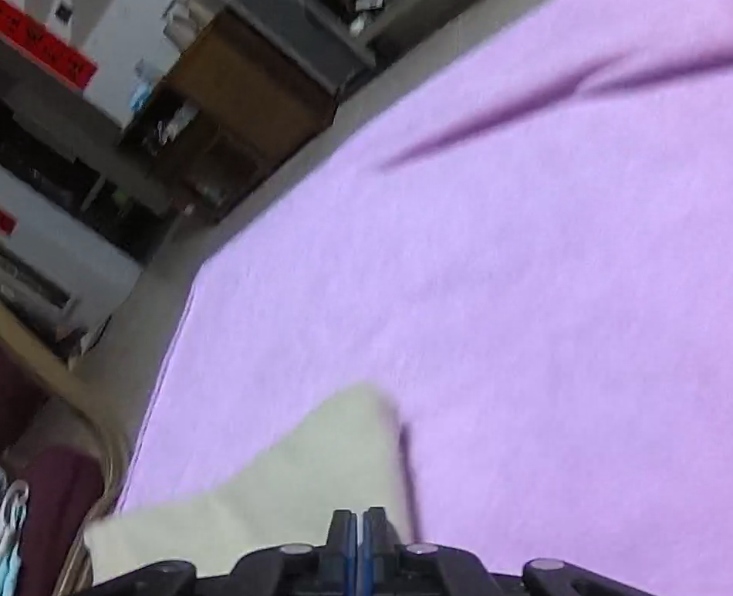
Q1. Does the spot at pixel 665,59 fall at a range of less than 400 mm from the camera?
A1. yes

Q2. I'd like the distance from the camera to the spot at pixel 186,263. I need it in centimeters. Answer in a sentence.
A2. The spot at pixel 186,263 is at a depth of 281.2 cm.

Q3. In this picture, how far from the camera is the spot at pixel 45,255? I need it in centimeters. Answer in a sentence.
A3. From the viewpoint of this photo, the spot at pixel 45,255 is 355.7 cm away.

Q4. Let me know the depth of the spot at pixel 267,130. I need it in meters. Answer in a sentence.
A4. The distance from the camera to the spot at pixel 267,130 is 2.338 m.

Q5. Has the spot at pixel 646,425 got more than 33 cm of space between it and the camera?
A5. no

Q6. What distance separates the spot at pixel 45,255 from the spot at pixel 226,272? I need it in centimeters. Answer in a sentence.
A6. The actual distance between the spot at pixel 45,255 and the spot at pixel 226,272 is close to 364.8 cm.

